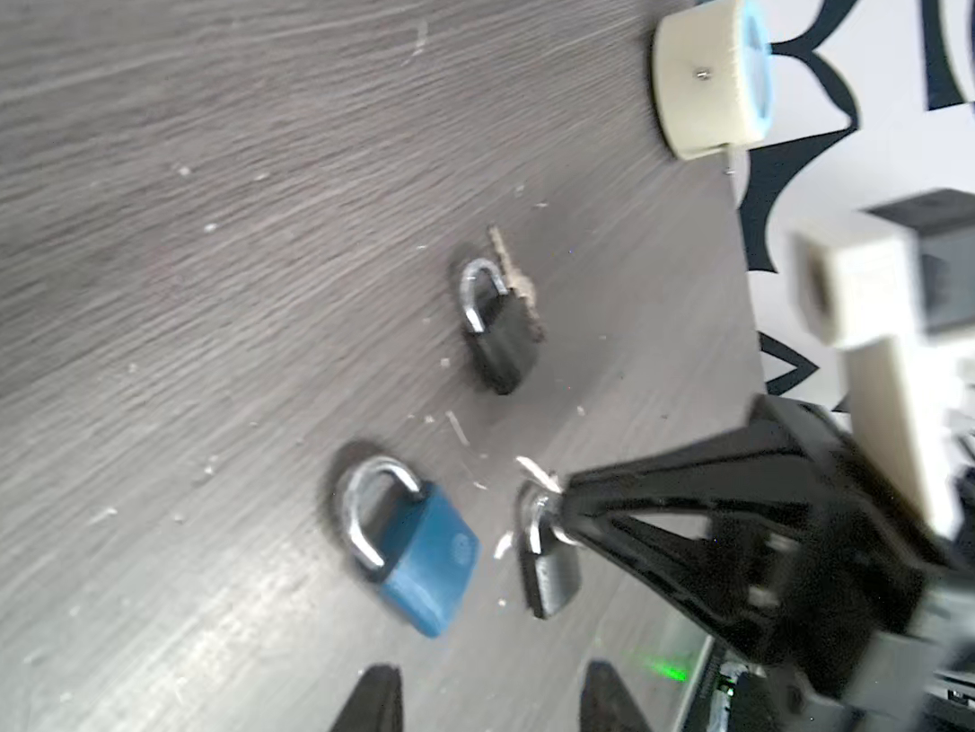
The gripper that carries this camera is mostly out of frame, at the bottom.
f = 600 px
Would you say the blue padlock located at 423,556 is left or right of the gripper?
left

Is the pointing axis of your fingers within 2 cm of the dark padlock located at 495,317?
Yes.

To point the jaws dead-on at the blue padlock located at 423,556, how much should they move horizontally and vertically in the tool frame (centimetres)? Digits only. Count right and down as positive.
(-1.8, 5.8)

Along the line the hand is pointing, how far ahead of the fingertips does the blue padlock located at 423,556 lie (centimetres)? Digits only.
9.2

